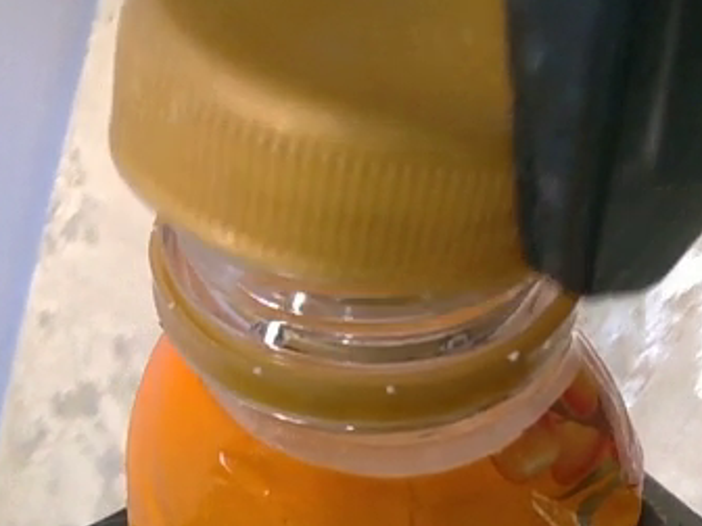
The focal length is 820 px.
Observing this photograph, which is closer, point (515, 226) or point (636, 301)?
point (515, 226)

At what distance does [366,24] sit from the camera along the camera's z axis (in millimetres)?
65

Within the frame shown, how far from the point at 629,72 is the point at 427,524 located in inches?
1.91

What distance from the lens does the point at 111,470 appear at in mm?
561

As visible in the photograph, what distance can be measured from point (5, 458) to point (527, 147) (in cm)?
64.6

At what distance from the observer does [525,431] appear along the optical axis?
0.078 m

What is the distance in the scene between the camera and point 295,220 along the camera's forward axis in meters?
0.055

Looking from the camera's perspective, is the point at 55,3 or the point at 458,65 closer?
the point at 458,65

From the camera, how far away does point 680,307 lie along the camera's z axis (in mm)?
375

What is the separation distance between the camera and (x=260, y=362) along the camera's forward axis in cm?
6.7

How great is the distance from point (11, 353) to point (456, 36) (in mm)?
632

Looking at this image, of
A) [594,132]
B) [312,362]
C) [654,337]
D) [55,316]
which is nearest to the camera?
[594,132]

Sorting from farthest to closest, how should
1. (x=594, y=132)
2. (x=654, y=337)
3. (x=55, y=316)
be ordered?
(x=55, y=316), (x=654, y=337), (x=594, y=132)

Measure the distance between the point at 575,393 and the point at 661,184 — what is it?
3.8cm

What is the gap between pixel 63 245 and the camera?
0.619 metres

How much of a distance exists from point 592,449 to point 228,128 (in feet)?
0.173

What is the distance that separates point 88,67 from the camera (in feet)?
2.072

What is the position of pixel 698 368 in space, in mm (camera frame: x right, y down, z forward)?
(165, 50, 366)

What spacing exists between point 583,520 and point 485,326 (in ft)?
0.105

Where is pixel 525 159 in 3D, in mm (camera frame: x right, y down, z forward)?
(11, -7, 51)

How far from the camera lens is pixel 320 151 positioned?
2.11 inches

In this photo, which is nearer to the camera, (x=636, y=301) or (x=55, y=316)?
(x=636, y=301)

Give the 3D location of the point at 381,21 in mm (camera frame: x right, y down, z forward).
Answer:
(3, -19, 66)
